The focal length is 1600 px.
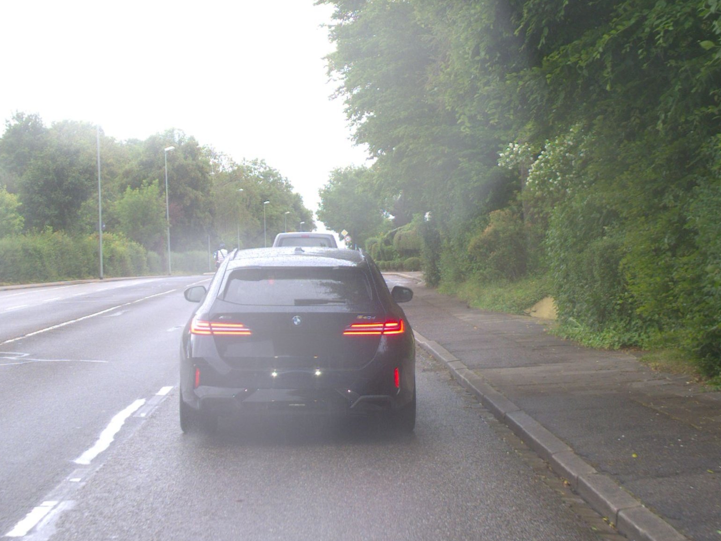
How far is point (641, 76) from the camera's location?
13.8 m

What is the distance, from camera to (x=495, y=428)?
13.7 metres

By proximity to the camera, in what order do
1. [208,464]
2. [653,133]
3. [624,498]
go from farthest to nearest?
[653,133], [208,464], [624,498]

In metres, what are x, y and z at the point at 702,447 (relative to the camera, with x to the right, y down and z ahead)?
(2.33, 1.20, 10.95)

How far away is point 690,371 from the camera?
16.2 metres

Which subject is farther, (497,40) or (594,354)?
(594,354)

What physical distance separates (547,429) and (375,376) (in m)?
1.79

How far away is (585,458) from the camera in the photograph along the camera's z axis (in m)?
10.9

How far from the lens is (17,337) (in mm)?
26380

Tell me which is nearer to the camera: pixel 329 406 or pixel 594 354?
pixel 329 406

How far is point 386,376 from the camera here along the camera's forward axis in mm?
11711

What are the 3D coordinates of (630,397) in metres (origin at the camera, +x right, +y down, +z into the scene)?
(2.49, 1.16, 14.82)

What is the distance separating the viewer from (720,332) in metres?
14.2

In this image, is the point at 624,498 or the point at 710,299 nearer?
the point at 624,498

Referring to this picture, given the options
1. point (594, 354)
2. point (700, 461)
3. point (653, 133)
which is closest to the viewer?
point (700, 461)

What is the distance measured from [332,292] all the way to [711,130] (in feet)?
12.7

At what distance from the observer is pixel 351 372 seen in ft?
38.4

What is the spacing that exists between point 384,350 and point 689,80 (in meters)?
3.64

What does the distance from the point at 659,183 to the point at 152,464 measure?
605 cm

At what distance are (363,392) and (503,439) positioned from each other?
1484 millimetres

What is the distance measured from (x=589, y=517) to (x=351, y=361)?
3003 mm

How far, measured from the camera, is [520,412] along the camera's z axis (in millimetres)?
13961

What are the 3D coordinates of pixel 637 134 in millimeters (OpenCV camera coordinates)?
(2618, -1276, 15165)
